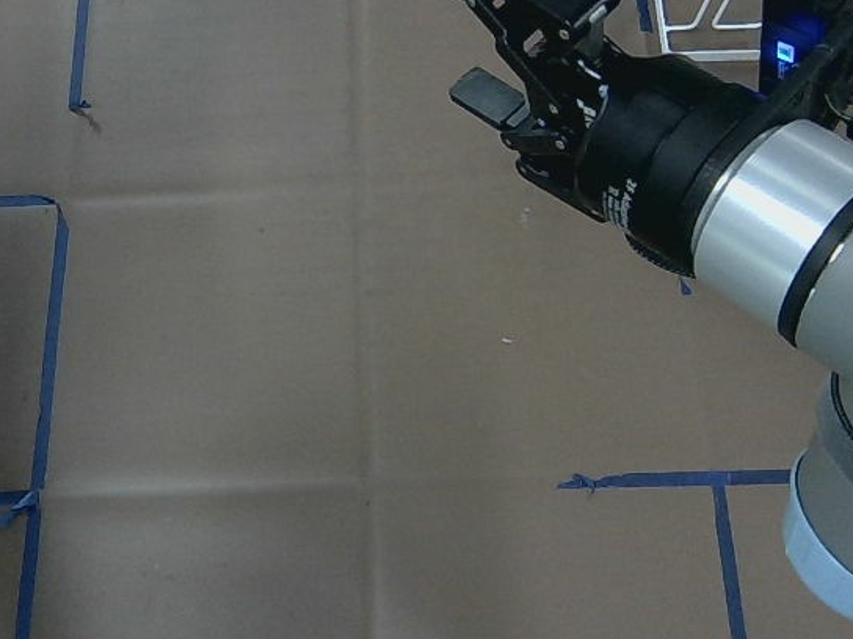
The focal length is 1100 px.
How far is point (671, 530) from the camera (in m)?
0.765
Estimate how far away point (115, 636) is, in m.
0.753
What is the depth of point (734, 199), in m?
0.399
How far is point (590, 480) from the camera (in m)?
0.779
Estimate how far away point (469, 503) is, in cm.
77.6
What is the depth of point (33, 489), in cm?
80.0
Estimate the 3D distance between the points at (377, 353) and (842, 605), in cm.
41.7
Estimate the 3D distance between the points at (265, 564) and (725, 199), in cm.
48.8
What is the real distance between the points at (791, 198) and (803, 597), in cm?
46.9
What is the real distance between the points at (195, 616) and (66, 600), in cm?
9.2
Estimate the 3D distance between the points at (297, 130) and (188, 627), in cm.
39.1
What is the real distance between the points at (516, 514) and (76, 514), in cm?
31.6
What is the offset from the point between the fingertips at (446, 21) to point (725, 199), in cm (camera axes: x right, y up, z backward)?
8.9, -8.8, 13.3
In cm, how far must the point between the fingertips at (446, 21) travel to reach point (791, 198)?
20.1
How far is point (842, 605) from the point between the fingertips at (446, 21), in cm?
31.1
